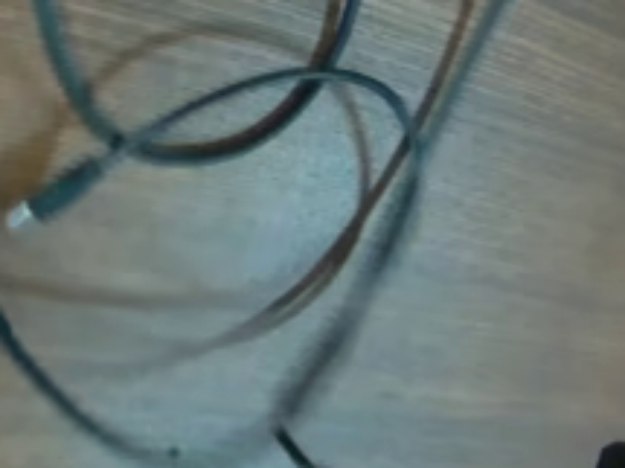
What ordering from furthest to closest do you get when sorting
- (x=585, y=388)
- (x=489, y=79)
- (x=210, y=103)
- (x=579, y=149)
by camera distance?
(x=585, y=388)
(x=579, y=149)
(x=489, y=79)
(x=210, y=103)

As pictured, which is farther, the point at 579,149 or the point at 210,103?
the point at 579,149

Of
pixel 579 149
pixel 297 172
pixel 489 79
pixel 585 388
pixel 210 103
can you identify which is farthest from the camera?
pixel 585 388

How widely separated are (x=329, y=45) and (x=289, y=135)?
0.099 ft

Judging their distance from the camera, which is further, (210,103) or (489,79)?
(489,79)

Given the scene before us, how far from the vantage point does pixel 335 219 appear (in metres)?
0.313

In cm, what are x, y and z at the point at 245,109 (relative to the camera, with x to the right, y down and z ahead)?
(-2.0, -3.7, 27.9)

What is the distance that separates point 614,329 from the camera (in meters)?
0.415

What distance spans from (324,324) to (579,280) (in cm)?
11.9

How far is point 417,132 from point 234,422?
4.47 inches

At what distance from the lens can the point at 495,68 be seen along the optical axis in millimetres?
329

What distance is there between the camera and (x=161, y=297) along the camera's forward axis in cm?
28.6

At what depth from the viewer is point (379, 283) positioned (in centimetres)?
33.3

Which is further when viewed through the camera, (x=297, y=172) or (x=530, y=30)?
(x=530, y=30)

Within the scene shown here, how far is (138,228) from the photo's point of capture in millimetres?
273

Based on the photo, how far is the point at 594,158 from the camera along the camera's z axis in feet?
1.223

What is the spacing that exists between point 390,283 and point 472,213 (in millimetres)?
39

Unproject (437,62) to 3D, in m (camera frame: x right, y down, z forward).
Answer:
(0.040, -0.056, 0.315)

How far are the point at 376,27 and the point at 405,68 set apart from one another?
19mm

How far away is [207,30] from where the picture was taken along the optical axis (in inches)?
10.38

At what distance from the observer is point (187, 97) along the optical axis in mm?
267

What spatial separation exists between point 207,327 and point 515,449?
0.539 ft

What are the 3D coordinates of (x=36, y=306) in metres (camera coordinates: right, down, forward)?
(-0.079, 0.021, 0.263)
